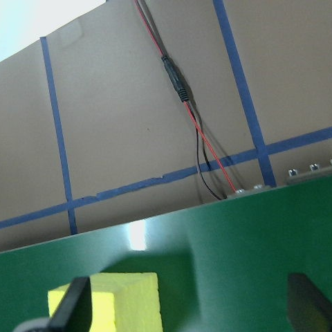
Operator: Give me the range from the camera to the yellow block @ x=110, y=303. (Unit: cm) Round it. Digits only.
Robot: 21
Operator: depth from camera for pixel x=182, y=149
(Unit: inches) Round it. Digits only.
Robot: 14
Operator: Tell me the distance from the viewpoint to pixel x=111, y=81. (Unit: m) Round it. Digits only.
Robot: 0.39
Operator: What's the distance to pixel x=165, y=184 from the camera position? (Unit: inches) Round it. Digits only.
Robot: 14
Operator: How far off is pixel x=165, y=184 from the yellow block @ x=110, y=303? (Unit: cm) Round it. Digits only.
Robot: 16
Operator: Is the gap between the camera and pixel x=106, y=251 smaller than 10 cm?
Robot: No.
